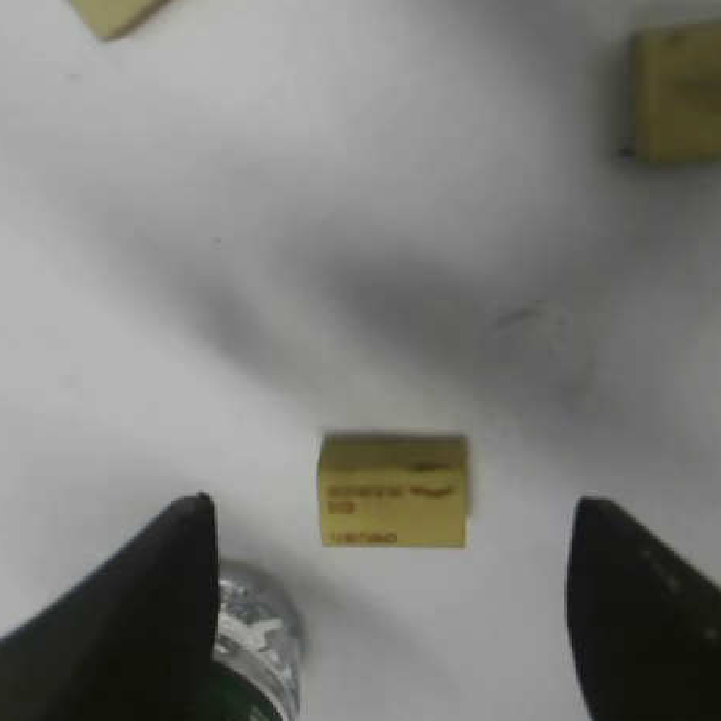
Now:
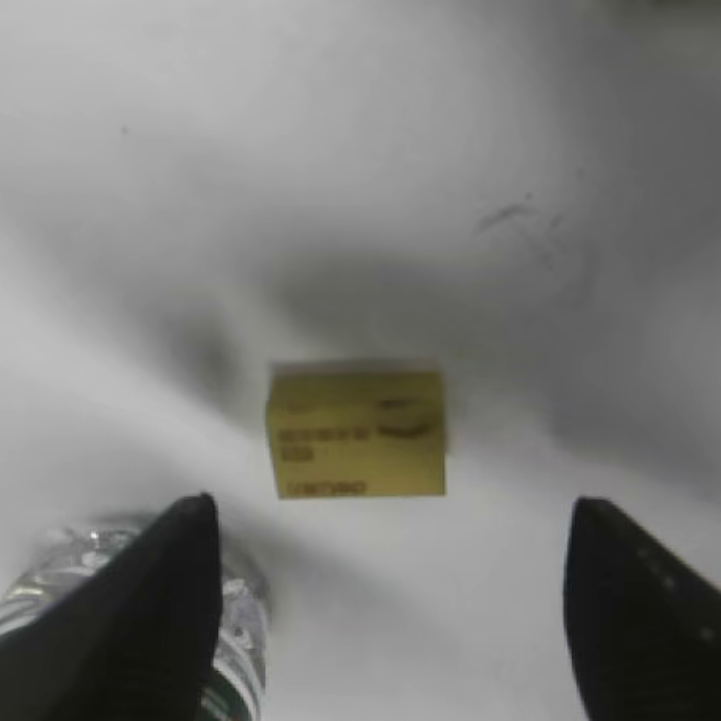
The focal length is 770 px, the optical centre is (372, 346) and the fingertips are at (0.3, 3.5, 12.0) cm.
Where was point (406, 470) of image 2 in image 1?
[432, 524]
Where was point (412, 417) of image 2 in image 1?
[439, 479]
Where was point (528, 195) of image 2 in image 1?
[538, 301]
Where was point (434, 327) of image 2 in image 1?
[460, 404]
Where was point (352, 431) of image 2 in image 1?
[388, 489]
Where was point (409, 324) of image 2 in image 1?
[440, 401]
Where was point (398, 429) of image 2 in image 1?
[427, 489]
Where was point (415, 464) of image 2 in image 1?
[440, 519]
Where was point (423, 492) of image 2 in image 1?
[445, 544]
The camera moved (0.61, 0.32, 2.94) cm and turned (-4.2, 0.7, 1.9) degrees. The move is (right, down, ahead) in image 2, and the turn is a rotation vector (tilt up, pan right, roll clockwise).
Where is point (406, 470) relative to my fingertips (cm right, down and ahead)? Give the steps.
Match in image 1: (432, 524)
Lens distortion: small
Without the rotation = (432, 524) rotated by (4.2, -0.7, -1.9) degrees = (427, 463)
Shift in x = 427 - 406 = 21 px
Pixels from centre = 427 - 372 = 55 px
Depth = (focal length · move right - pixels from centre · move ahead) / shift = (770 · 0.61 - 55 · 2.94) / 21 = (469.7 - 161.7) / 21 = 308 / 21 = 14.7 cm
Right of the camera = (x - centre x) · depth / focal length = (406 - 372) · 14.7 / 770 = 0.6 cm
Down from the camera = (y - centre y) · depth / focal length = (470 - 346) · 14.7 / 770 = 2.4 cm
Offset = (right, down, depth) - fingertips = (0.6, 2.4, 14.7) - (0.3, 3.5, 12.0) = (0.3, -1.1, 2.7) cm
Would the fingertips close on that exact spot? no
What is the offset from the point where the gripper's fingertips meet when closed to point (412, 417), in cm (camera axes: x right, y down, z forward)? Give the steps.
Match in image 1: (439, 479)
Lens distortion: small
Without the rotation = (439, 479) rotated by (4.2, -0.7, -1.9) degrees = (432, 419)
Shift in x = 432 - 412 = 20 px
Pixels from centre = 432 - 372 = 60 px
Depth = (focal length · move right - pixels from centre · move ahead) / shift = (770 · 0.61 - 60 · 2.94) / 20 = (469.7 - 176.4) / 20 = 293.3 / 20 = 14.7 cm
Right of the camera = (x - centre x) · depth / focal length = (412 - 372) · 14.7 / 770 = 0.8 cm
Down from the camera = (y - centre y) · depth / focal length = (417 - 346) · 14.7 / 770 = 1.4 cm
Offset = (right, down, depth) - fingertips = (0.8, 1.4, 14.7) - (0.3, 3.5, 12.0) = (0.5, -2.1, 2.7) cm
Would the fingertips close on that exact spot? no
